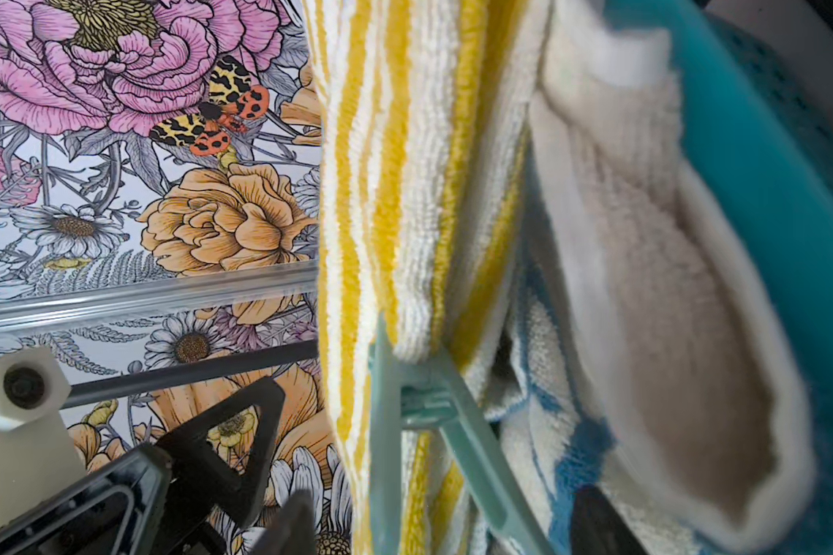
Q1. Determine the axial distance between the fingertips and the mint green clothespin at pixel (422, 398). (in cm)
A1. roughly 1.8 centimetres

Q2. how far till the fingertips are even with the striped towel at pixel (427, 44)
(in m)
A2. roughly 0.023 metres

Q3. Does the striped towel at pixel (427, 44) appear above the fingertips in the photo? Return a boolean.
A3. true

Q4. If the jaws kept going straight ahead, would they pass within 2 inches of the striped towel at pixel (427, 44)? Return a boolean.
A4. false

